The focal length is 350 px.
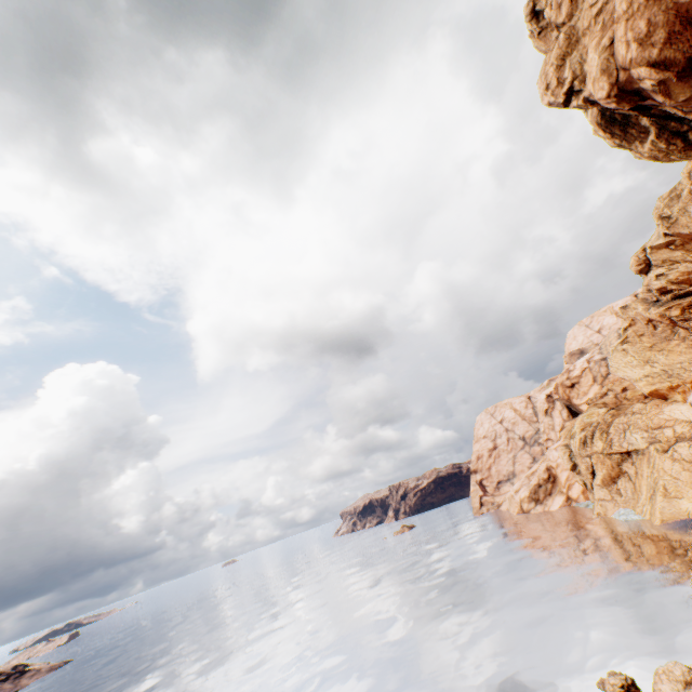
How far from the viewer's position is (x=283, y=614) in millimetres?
64750

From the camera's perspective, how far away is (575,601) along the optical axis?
3173cm

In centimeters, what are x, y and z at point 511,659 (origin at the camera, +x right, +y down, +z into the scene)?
(1280, 2414, 2669)

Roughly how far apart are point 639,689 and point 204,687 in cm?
4787

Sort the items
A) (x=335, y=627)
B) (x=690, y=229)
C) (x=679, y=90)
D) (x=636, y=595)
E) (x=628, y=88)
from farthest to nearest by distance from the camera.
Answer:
(x=335, y=627) → (x=690, y=229) → (x=636, y=595) → (x=628, y=88) → (x=679, y=90)

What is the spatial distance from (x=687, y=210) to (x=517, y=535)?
2129 inches

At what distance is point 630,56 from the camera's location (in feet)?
39.3

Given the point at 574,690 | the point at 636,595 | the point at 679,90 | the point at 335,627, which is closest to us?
the point at 679,90

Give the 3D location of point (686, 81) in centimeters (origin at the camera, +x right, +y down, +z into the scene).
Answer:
(1093, -850, 1112)

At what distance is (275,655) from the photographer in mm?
45469

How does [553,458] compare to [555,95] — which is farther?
[553,458]

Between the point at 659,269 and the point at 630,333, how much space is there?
50.3ft

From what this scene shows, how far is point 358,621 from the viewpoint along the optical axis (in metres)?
47.0

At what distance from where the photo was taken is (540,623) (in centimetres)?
3033

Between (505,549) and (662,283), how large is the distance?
4472cm

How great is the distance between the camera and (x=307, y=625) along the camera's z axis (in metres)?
53.3

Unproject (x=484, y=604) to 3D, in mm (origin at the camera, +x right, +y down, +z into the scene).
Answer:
(15209, 28347, 37875)

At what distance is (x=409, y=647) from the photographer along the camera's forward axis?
34.6 metres

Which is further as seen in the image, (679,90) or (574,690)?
(574,690)

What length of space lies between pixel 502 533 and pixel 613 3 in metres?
75.3

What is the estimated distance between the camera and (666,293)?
4550 centimetres

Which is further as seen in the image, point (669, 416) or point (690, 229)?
point (669, 416)

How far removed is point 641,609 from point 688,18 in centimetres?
3703
